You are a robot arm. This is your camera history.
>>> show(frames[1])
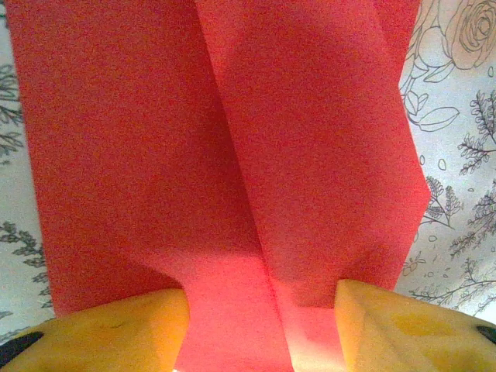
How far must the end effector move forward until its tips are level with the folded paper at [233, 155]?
0.5 centimetres
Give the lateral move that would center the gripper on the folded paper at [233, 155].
0.6 centimetres left
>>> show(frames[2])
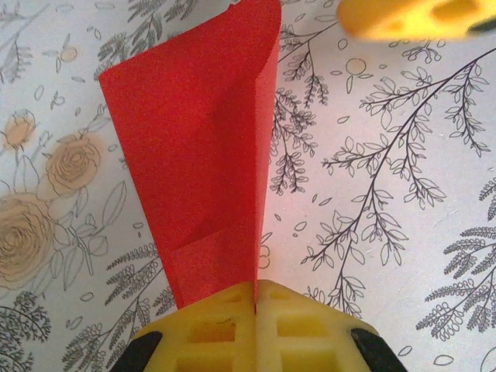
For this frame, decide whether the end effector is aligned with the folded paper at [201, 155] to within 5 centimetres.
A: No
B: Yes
B
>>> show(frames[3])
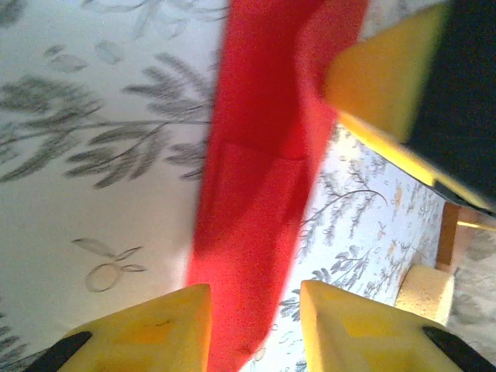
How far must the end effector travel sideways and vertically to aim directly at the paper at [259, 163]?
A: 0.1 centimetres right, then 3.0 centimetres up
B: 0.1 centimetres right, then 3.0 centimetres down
A
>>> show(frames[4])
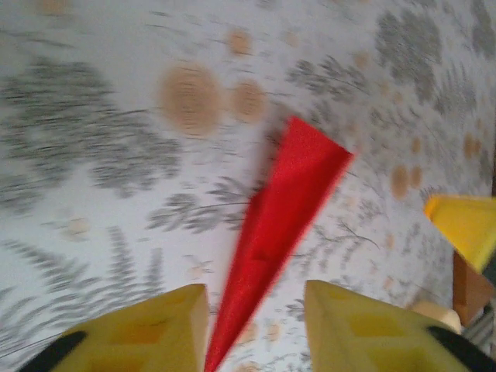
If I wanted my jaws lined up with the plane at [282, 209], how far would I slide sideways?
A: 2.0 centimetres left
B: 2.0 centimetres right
B
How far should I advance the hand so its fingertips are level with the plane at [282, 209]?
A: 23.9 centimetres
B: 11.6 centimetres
B
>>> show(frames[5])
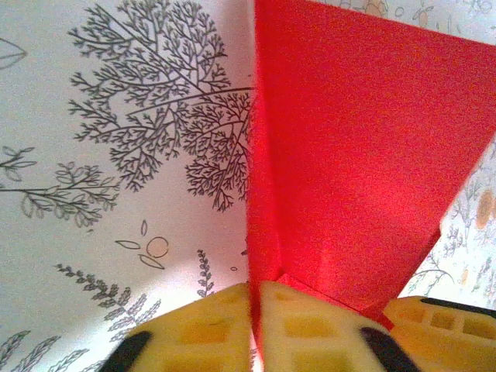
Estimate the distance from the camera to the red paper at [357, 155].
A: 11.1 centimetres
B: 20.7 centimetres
A
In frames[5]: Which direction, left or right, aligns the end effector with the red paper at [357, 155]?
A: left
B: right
B
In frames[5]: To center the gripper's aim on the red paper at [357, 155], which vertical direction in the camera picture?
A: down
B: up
B
